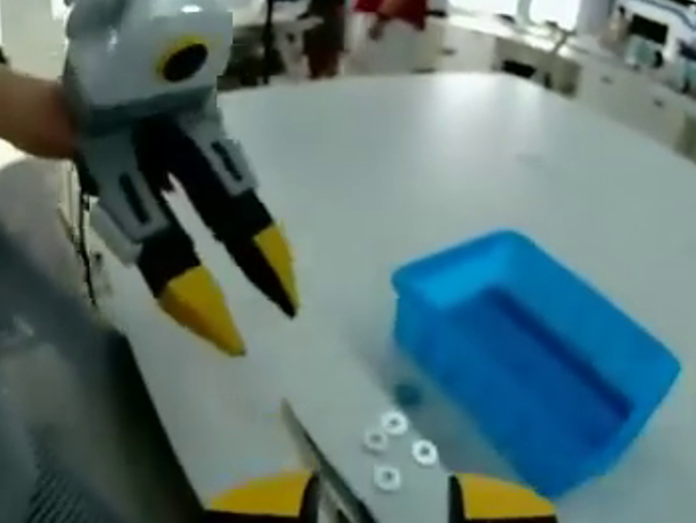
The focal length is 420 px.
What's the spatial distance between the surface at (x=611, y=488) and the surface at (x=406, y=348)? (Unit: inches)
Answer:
approximately 6.5 inches
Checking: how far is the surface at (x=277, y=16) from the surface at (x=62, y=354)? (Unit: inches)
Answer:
approximately 87.4 inches
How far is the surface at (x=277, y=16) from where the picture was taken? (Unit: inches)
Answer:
approximately 77.0 inches
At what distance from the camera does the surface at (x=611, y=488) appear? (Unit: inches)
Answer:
approximately 7.5 inches
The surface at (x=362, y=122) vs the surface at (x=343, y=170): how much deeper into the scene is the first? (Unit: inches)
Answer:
approximately 5.6 inches
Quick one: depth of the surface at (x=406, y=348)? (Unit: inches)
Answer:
approximately 10.8 inches
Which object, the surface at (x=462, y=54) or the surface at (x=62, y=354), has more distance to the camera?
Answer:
the surface at (x=462, y=54)
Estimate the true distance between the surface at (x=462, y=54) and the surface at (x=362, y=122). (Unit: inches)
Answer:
approximately 110.5 inches
